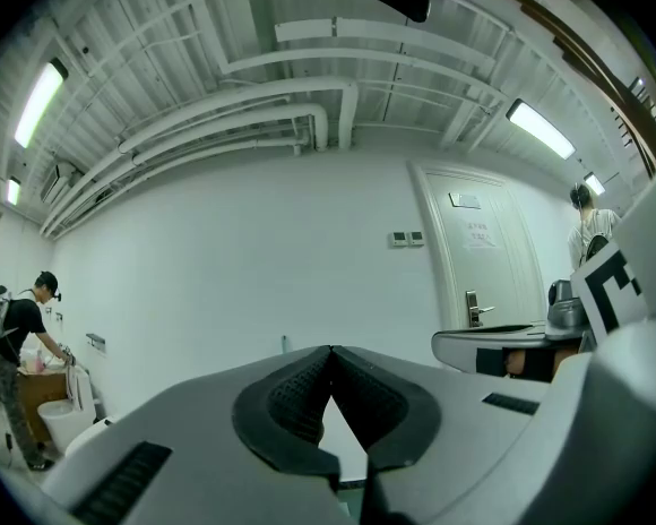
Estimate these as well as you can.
Q1. The spot at <330, 196>: less than 60 cm from camera?
A1. nope

Q2. Give the depth of the spot at <316, 180> relative to the camera. Tell me briefly.
A2. 117.3 cm or so.

Q3. What distance is there between the spot at <474, 189> and the spot at <330, 196>? Tell me briefly.
A3. Looks like 130.4 cm.

Q4. Tell me how far into the scene the spot at <298, 154> sits, measured from the camera. Tell me briefly.
A4. Maybe 123.8 cm.

